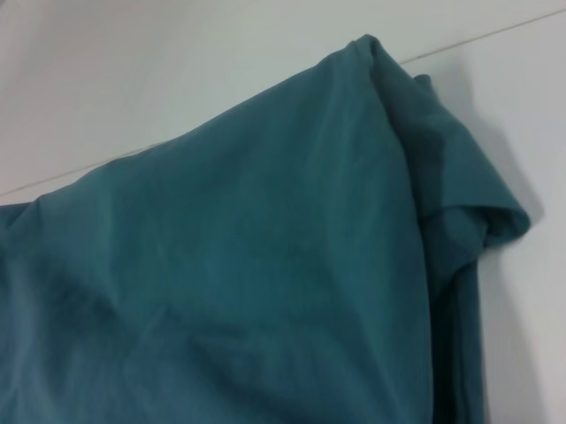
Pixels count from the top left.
Query: From the viewpoint of this shot, is the surface at column 32, row 215 under 100 centimeters away?
Result: Yes.
Query: At what distance from the camera does the surface at column 319, row 322 appear? (Unit: centimeters)
Result: 25.5
Query: Nearer to camera: the surface at column 49, row 333, or the surface at column 486, row 135?
Result: surface at column 486, row 135
Query: What depth would a depth sensor at the camera report for the surface at column 150, row 246? (Unit: centimeters)
Result: 35.0
Query: What distance separates the surface at column 413, row 329 from the camera? (Unit: centimeters)
Result: 22.8
